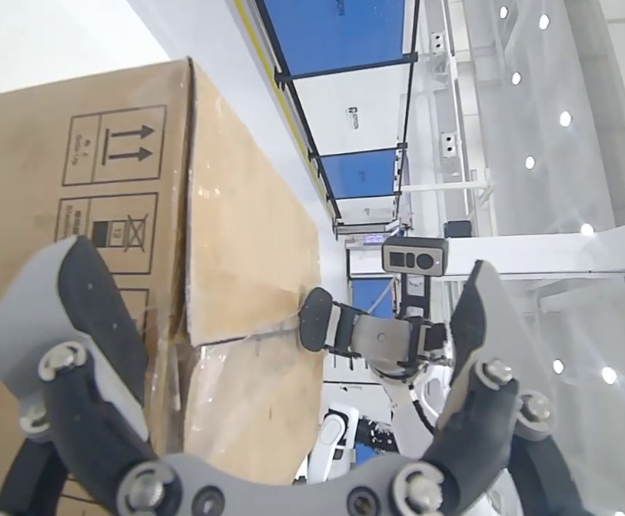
In camera coordinates, the spot at pixel (157, 337) has a depth of 0.13 meters.
Seen from the camera, the spot at pixel (364, 265) lies at a depth of 7.73 meters.
Looking through the camera, the spot at pixel (360, 58) is about 2.86 meters away.
The distance from the camera to the spot at pixel (403, 471) is 0.07 meters.
The spot at pixel (194, 57) and the spot at pixel (360, 58) sit about 1.59 meters from each other.
The distance from the camera to the spot at pixel (194, 57) is 1.74 meters.
From the lens, the spot at pixel (440, 201) is about 7.55 meters away.
